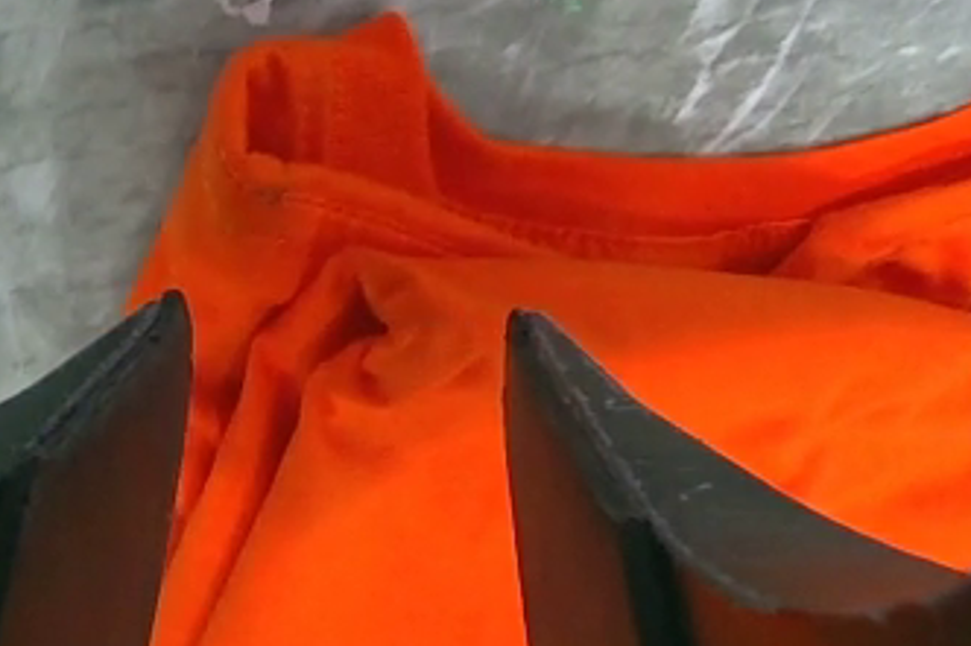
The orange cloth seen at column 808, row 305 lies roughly 11.6cm from the fingertips.
